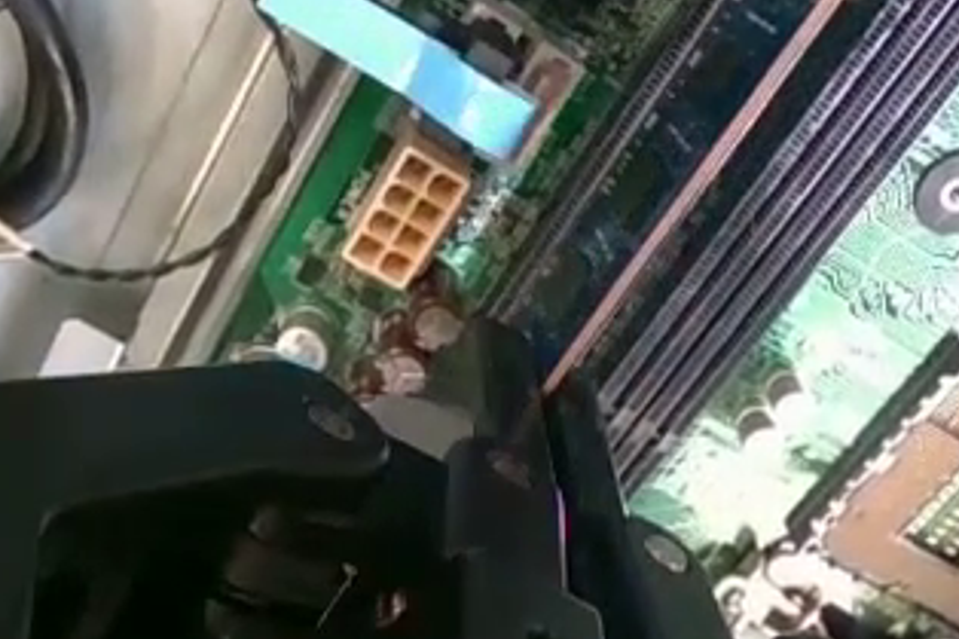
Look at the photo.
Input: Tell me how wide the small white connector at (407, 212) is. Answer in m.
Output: approx. 0.012 m
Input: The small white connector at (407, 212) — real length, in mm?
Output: approx. 20 mm
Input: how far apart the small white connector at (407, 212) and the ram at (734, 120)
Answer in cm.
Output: approx. 4.4 cm
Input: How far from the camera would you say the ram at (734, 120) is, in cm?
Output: approx. 15.7 cm
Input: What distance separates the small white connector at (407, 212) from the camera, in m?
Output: approx. 0.160 m
